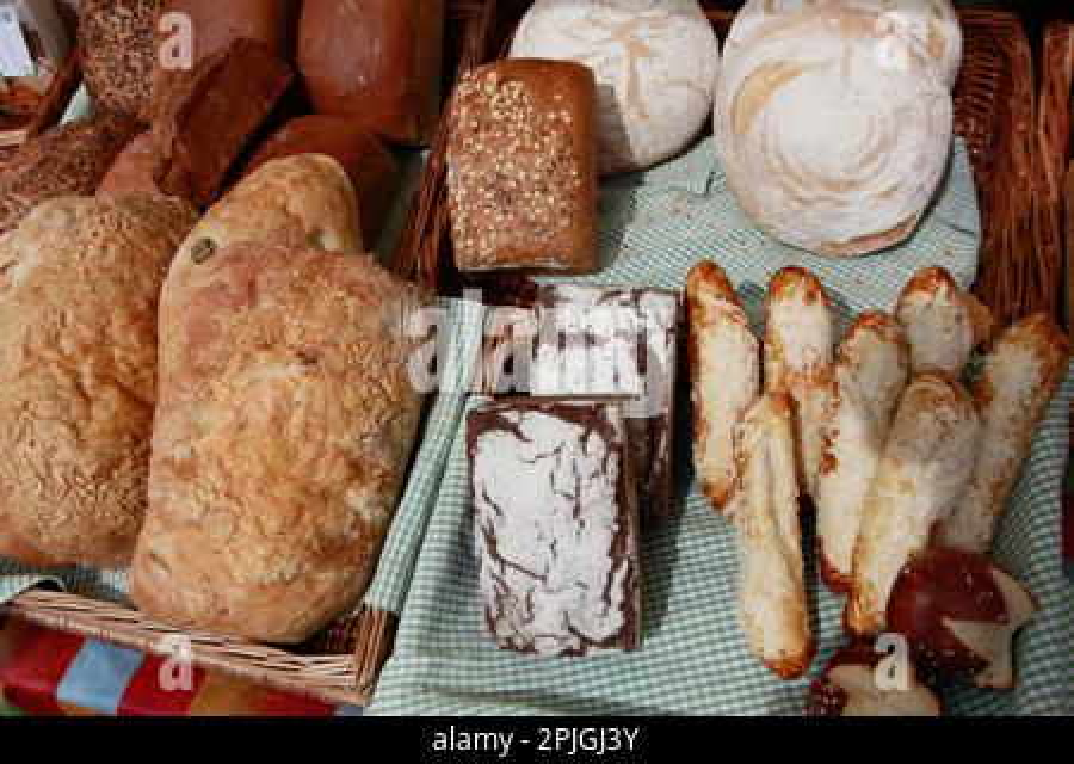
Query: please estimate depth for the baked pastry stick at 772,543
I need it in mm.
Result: The estimated depth of the baked pastry stick at 772,543 from the camera is 1029 mm.
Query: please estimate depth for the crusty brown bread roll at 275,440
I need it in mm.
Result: The estimated depth of the crusty brown bread roll at 275,440 from the camera is 1072 mm.
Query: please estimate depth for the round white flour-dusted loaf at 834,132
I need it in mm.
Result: The estimated depth of the round white flour-dusted loaf at 834,132 from the camera is 1183 mm.
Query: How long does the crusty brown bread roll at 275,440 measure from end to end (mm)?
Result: The longest side of the crusty brown bread roll at 275,440 is approximately 283 mm.
